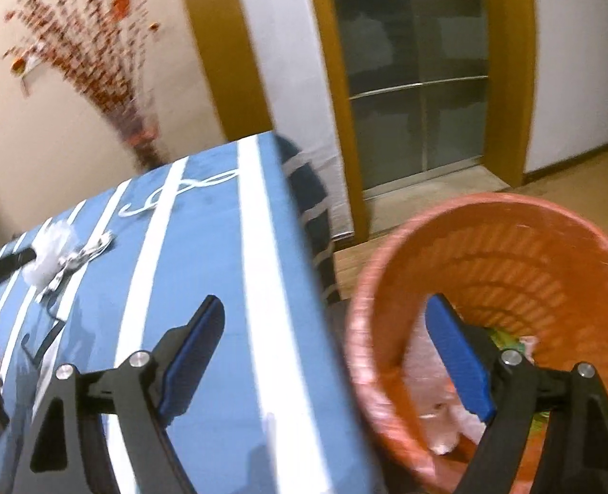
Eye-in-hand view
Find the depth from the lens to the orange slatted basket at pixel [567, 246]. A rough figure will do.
22 centimetres
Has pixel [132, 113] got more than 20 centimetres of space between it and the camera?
Yes
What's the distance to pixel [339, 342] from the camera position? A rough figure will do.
19 centimetres
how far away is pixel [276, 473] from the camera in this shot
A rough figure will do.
13 centimetres
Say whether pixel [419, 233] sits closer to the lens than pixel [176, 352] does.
No
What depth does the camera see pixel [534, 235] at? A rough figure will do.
25 centimetres
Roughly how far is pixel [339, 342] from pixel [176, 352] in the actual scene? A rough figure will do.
14 centimetres
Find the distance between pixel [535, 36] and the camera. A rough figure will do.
73 centimetres
